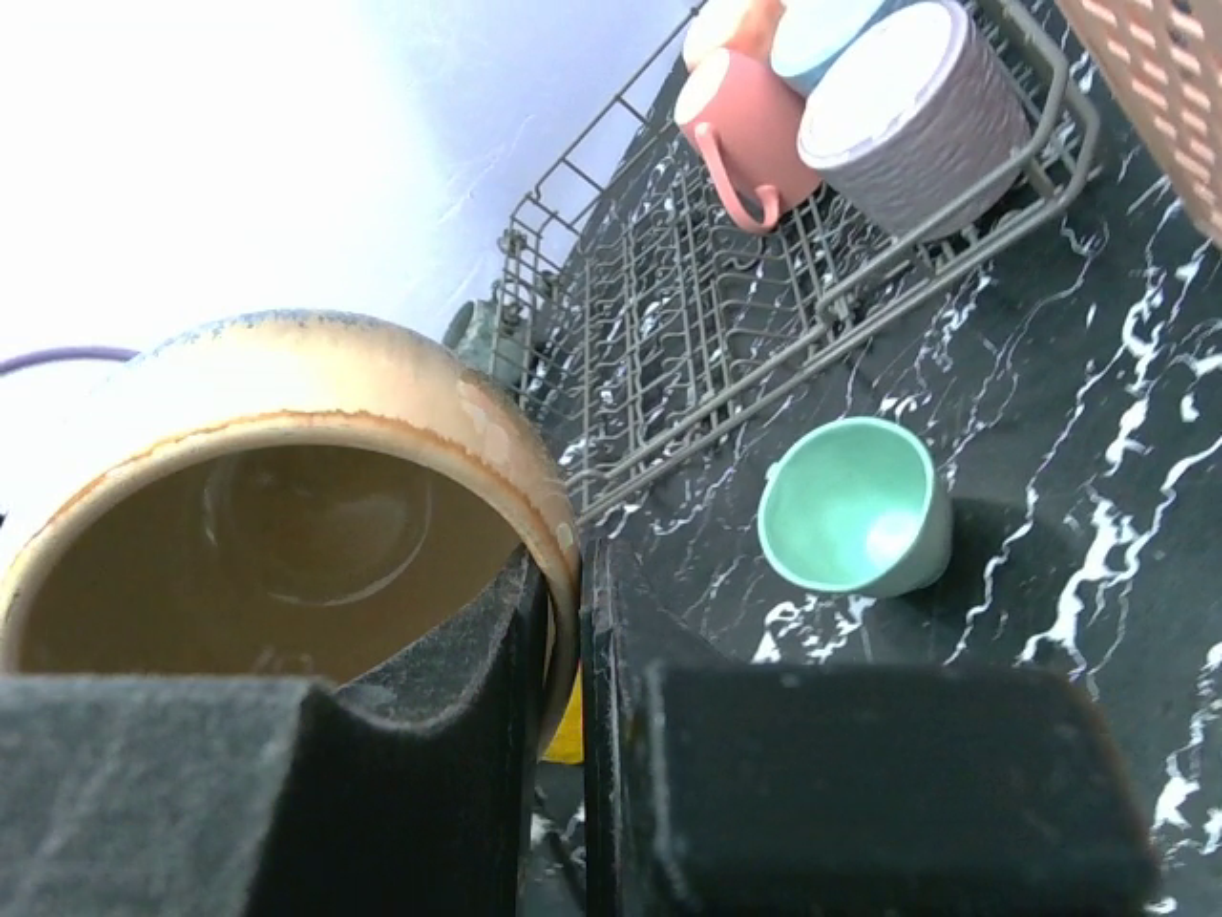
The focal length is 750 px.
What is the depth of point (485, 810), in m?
0.07
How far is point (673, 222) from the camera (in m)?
0.71
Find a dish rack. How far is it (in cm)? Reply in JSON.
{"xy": [669, 323], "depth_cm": 63.5}
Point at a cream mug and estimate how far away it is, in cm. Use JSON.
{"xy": [287, 491], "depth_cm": 16.8}
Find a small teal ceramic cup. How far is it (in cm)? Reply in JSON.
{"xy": [854, 505], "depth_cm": 38.8}
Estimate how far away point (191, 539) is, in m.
0.15
